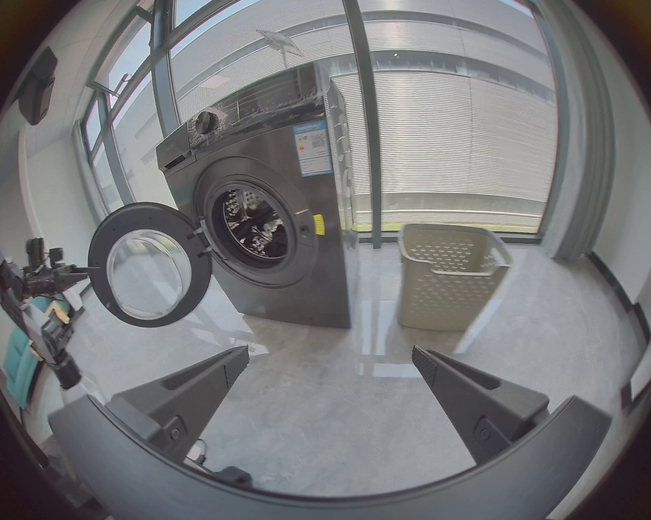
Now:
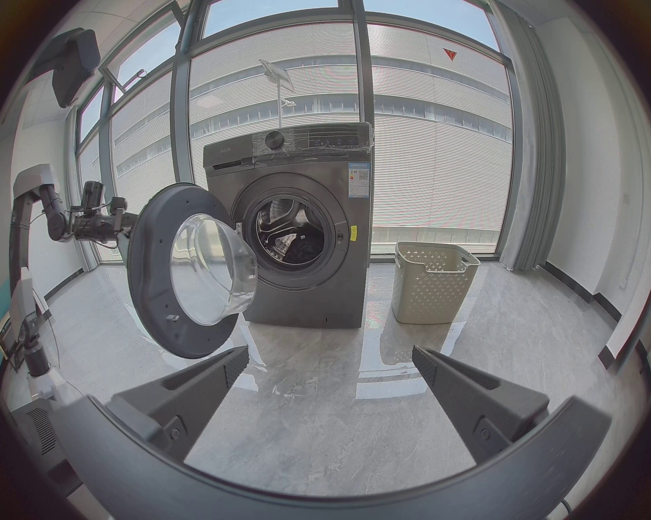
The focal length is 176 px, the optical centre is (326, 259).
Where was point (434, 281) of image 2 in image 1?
[445, 284]
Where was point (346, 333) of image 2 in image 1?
[334, 334]
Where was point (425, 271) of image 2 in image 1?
[432, 272]
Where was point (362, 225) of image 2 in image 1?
[329, 213]
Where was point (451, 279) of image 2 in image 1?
[470, 282]
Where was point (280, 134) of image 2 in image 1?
[207, 113]
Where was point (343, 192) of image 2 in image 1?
[295, 170]
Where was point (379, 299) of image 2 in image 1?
[384, 291]
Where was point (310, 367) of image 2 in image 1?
[288, 369]
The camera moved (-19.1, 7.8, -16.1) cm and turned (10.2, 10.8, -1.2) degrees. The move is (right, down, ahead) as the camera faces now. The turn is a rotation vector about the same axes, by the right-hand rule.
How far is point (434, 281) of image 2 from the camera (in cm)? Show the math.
Match in image 1: (445, 284)
Lens distortion: too large to triangulate
Depth ~ 67.4 cm
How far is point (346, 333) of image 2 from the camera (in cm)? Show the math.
Match in image 1: (334, 334)
Lens distortion: small
With the camera's turn undone = (334, 334) rotated by (-10.2, -10.8, 1.2) degrees = (298, 375)
Disparity in x = 298 - 346 = -48 px
Pixels from centre = 298 - 326 = -28 px
Depth = (focal length * move right - pixels from centre * move ahead) / disparity = (176 * (-19.1) - (-28) * (-16.1)) / (-48) = (-3361.6 - 450.8) / (-48) = -3812.4 / (-48) = 79.4 cm
